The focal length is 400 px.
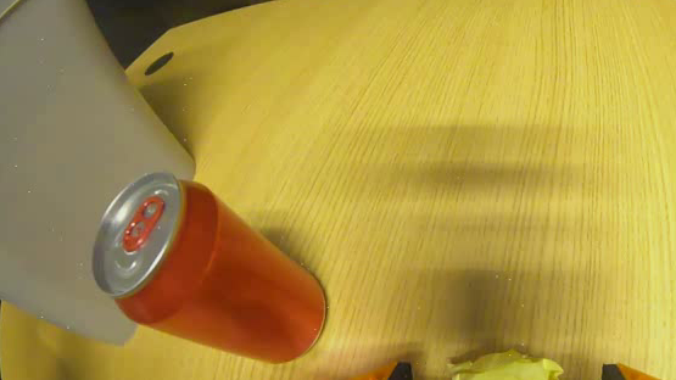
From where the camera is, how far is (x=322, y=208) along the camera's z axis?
23.1 centimetres

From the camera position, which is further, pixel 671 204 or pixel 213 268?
pixel 671 204

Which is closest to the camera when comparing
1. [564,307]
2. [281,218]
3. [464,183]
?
[564,307]

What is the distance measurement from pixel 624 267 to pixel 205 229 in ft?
0.592

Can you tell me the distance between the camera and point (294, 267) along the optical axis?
6.94 inches

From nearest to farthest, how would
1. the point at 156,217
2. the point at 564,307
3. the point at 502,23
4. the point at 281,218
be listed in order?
1. the point at 156,217
2. the point at 564,307
3. the point at 281,218
4. the point at 502,23

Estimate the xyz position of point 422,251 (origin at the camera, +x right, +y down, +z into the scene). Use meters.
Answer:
(0.042, 0.035, 0.191)

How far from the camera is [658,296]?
0.128 meters

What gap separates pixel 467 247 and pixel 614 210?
0.083 metres

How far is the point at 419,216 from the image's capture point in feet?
0.671

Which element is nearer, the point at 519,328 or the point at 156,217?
the point at 156,217

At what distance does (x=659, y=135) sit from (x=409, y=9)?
0.935 feet

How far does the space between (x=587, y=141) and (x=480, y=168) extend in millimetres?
69

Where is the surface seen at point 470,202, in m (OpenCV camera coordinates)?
(0.070, 0.007, 0.199)

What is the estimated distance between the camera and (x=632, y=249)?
14.7 centimetres

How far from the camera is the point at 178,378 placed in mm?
201

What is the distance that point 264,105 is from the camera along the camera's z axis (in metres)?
0.326

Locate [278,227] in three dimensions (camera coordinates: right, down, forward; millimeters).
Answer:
(-37, 24, 235)

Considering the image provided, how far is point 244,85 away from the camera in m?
0.363

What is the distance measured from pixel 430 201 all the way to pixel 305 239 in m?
0.075

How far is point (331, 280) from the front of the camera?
0.200m

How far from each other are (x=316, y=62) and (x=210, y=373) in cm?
28.8

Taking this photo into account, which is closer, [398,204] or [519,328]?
[519,328]
